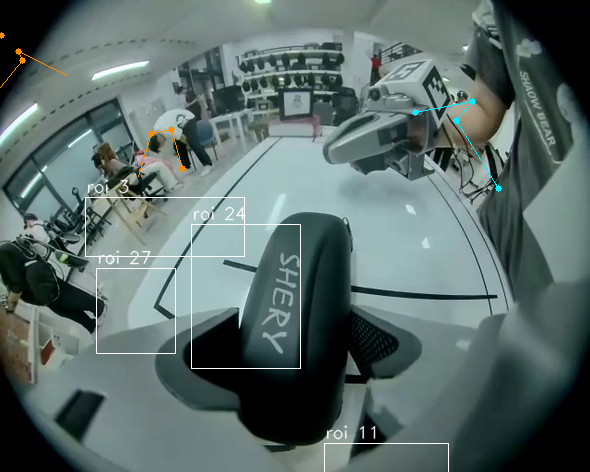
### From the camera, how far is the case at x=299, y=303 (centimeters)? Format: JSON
{"result_cm": 7.9}

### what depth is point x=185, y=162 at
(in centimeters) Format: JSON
{"result_cm": 186.9}

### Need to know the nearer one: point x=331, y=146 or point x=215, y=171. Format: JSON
{"result": "point x=331, y=146"}

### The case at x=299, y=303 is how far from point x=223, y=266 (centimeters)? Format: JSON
{"result_cm": 10.2}

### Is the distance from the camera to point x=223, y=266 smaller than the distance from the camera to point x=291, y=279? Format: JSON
{"result": false}

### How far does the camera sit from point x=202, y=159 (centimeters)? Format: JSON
{"result_cm": 182.6}

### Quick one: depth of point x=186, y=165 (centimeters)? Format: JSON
{"result_cm": 192.0}

